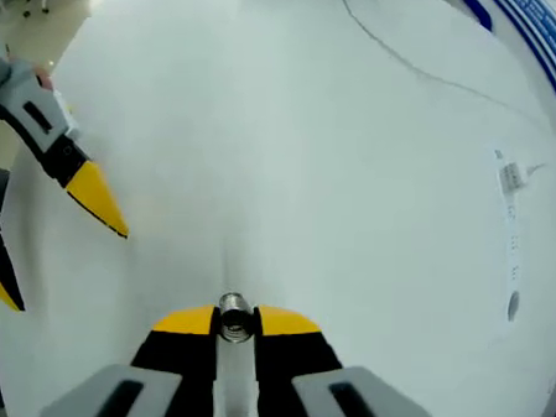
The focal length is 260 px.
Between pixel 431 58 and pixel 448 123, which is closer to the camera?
pixel 448 123

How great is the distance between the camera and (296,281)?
184 millimetres

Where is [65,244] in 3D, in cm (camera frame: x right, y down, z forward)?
(-16.3, 3.3, 15.2)

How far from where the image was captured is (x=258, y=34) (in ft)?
0.779

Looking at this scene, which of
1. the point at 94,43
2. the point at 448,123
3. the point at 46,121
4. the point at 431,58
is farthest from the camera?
the point at 431,58

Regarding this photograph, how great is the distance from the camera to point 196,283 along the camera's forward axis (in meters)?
0.170

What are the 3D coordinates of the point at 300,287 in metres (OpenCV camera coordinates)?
(0.017, 0.057, 0.183)

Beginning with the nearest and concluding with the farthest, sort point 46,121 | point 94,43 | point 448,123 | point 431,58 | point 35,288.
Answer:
point 46,121
point 35,288
point 94,43
point 448,123
point 431,58

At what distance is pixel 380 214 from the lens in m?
0.211

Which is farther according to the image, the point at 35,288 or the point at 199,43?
the point at 199,43

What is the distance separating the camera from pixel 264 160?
0.201 metres

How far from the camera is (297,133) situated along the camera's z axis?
0.700 feet

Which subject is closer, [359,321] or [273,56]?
[359,321]

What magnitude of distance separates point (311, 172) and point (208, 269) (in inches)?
4.24

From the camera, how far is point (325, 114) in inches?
8.82

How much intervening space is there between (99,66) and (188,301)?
0.806 ft

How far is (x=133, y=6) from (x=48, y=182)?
0.827ft

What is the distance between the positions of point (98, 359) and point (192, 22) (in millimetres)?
343

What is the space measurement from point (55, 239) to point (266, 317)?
180 millimetres

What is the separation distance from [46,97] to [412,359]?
1.111 feet

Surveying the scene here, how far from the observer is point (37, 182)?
0.511 ft

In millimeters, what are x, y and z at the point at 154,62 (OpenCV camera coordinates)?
(-118, -143, 205)

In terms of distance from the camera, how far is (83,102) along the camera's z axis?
181 mm
